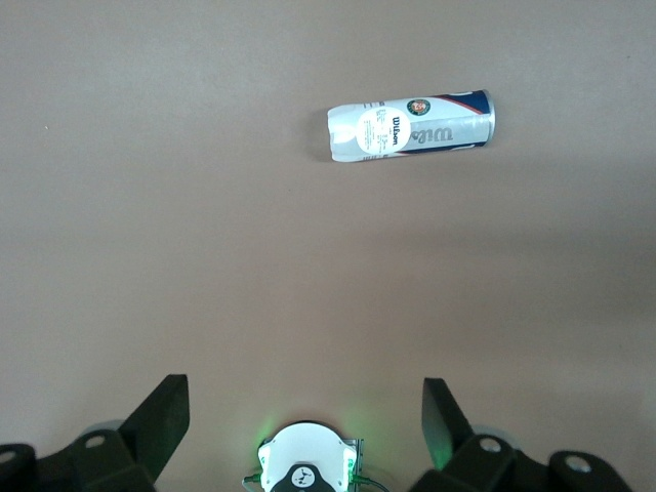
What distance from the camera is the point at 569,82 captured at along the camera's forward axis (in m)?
0.56

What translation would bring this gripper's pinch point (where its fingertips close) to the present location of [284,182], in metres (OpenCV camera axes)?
(-0.061, -0.165, 0.440)

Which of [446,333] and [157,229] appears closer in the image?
[157,229]

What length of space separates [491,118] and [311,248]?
319 millimetres

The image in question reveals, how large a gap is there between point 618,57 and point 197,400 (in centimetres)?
86.7

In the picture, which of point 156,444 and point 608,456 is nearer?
point 156,444

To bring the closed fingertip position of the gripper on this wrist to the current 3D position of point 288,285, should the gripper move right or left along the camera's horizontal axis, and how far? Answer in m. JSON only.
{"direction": "left", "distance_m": 0.060}

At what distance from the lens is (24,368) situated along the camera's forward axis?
0.71 metres

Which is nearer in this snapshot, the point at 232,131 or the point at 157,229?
the point at 232,131

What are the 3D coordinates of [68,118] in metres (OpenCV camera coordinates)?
(-0.384, -0.193, 0.575)

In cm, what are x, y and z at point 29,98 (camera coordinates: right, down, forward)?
(-43.4, -21.8, 56.6)

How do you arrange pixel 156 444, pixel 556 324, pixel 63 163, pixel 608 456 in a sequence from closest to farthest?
pixel 156 444 < pixel 63 163 < pixel 556 324 < pixel 608 456

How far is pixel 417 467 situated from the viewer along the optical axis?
786mm

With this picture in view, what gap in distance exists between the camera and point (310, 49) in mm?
545

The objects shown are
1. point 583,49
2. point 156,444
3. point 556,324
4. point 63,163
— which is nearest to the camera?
point 156,444

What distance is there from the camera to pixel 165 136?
58.3 cm

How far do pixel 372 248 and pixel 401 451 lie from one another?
0.42 meters

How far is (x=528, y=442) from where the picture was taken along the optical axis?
757mm

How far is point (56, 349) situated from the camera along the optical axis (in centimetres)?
70.0

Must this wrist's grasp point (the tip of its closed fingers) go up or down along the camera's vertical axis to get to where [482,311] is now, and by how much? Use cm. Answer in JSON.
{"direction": "down", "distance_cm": 4.1}

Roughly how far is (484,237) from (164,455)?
0.59 meters

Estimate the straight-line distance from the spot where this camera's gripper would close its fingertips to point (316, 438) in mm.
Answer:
635

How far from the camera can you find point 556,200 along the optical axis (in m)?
0.61

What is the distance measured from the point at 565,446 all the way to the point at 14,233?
3.436 feet

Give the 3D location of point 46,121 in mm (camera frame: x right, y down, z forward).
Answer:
(-416, -189, 576)

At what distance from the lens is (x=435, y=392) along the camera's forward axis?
0.14 meters

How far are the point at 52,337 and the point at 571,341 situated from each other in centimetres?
91.0
